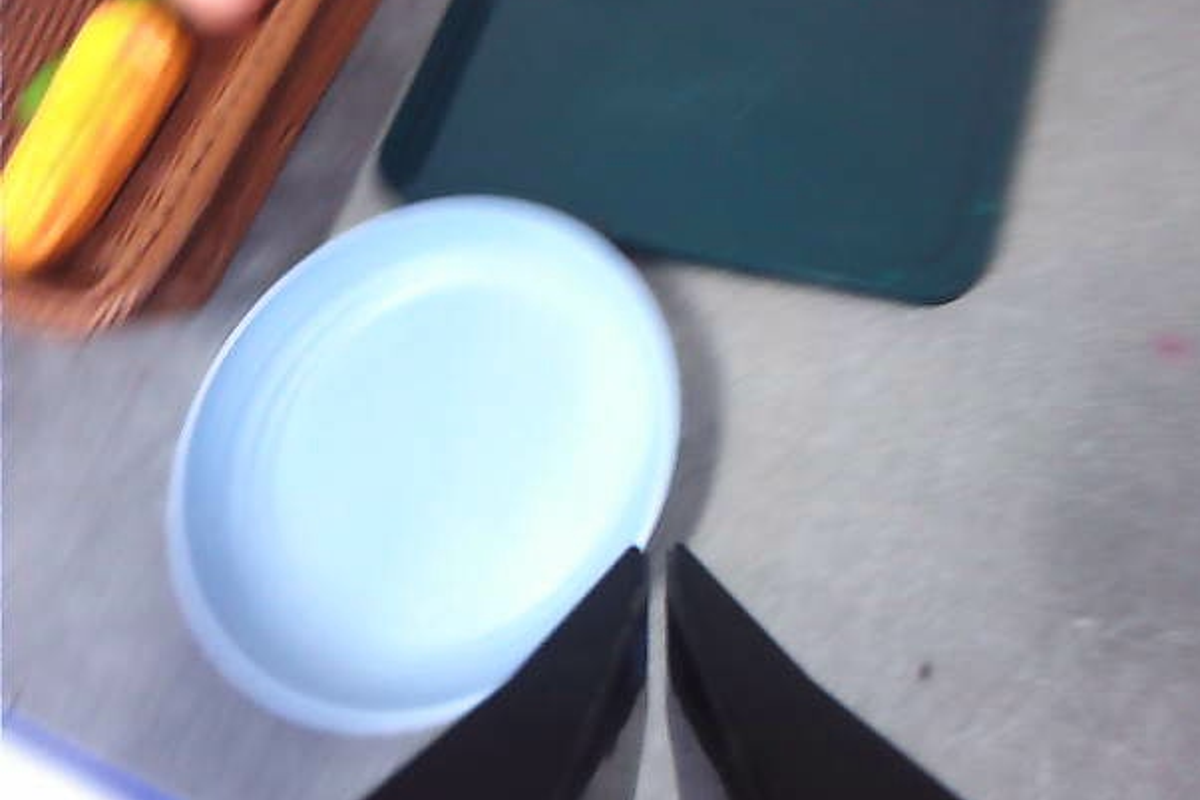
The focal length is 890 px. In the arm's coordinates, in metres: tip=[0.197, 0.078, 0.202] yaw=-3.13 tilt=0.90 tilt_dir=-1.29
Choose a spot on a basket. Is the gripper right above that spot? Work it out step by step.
Basket: pixel (241, 100)
Spot straight below the gripper: (835, 719)
Offset right in the picture ≈ -0.206 m
Offset up in the picture ≈ 0.229 m
Picture right, in the arm's axes = (cos(yaw), sin(yaw)) = (cos(-3.13), sin(-3.13)) = (-1.000, -0.012)
Picture up, in the arm's axes = (-sin(yaw), cos(yaw)) = (0.012, -1.000)
Move = offset right * picture right + offset up * picture up = -0.206 * (-1.000, -0.012) + 0.229 * (0.012, -1.000) = (0.209, -0.227) m
New position = tip + move = (0.197, 0.078) + (0.209, -0.227) = (0.406, -0.149) m
Length of the move = sqrt(0.209^2 + (-0.227)^2) = 0.309 m
Lined up (within 0.02 m)? 0.309 >= 0.02, so no
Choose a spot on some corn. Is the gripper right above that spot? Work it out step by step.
Corn: pixel (90, 130)
Spot straight below the gripper: (835, 719)
Offset right in the picture ≈ -0.308 m
Offset up in the picture ≈ 0.253 m
Picture right, in the arm's axes = (cos(yaw), sin(yaw)) = (cos(-3.13), sin(-3.13)) = (-1.000, -0.012)
Picture up, in the arm's axes = (-sin(yaw), cos(yaw)) = (0.012, -1.000)
Move = offset right * picture right + offset up * picture up = -0.308 * (-1.000, -0.012) + 0.253 * (0.012, -1.000) = (0.311, -0.249) m
New position = tip + move = (0.197, 0.078) + (0.311, -0.249) = (0.508, -0.171) m
Length of the move = sqrt(0.311^2 + (-0.249)^2) = 0.398 m
Lined up (within 0.02 m)? 0.398 >= 0.02, so no
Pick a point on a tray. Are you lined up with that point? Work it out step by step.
Tray: pixel (735, 108)
Spot straight below the gripper: (835, 719)
Offset right in the picture ≈ -0.018 m
Offset up in the picture ≈ 0.234 m
Picture right, in the arm's axes = (cos(yaw), sin(yaw)) = (cos(-3.13), sin(-3.13)) = (-1.000, -0.012)
Picture up, in the arm's axes = (-sin(yaw), cos(yaw)) = (0.012, -1.000)
Move = offset right * picture right + offset up * picture up = -0.018 * (-1.000, -0.012) + 0.234 * (0.012, -1.000) = (0.021, -0.234) m
New position = tip + move = (0.197, 0.078) + (0.021, -0.234) = (0.218, -0.156) m
Length of the move = sqrt(0.021^2 + (-0.234)^2) = 0.235 m
Lined up (within 0.02 m)? 0.235 >= 0.02, so no
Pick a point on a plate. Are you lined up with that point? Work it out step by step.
Plate: pixel (428, 456)
Spot straight below the gripper: (835, 719)
Offset right in the picture ≈ -0.145 m
Offset up in the picture ≈ 0.096 m
Picture right, in the arm's axes = (cos(yaw), sin(yaw)) = (cos(-3.13), sin(-3.13)) = (-1.000, -0.012)
Picture up, in the arm's axes = (-sin(yaw), cos(yaw)) = (0.012, -1.000)
Move = offset right * picture right + offset up * picture up = -0.145 * (-1.000, -0.012) + 0.096 * (0.012, -1.000) = (0.146, -0.094) m
New position = tip + move = (0.197, 0.078) + (0.146, -0.094) = (0.343, -0.016) m
Length of the move = sqrt(0.146^2 + (-0.094)^2) = 0.174 m
Lined up (within 0.02 m)? 0.174 >= 0.02, so no
